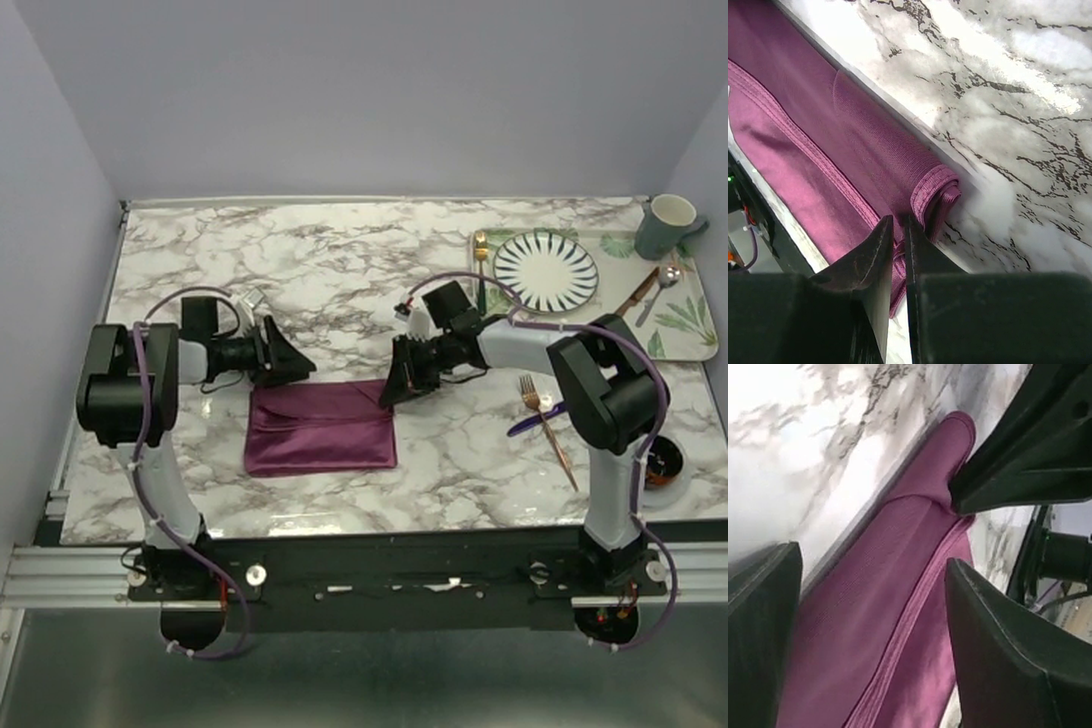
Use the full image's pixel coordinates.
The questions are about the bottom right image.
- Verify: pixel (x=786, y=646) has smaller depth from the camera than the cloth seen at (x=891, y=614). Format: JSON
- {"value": true}
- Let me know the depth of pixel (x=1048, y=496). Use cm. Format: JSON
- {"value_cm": 28.4}
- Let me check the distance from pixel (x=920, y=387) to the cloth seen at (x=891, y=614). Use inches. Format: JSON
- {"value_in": 4.2}
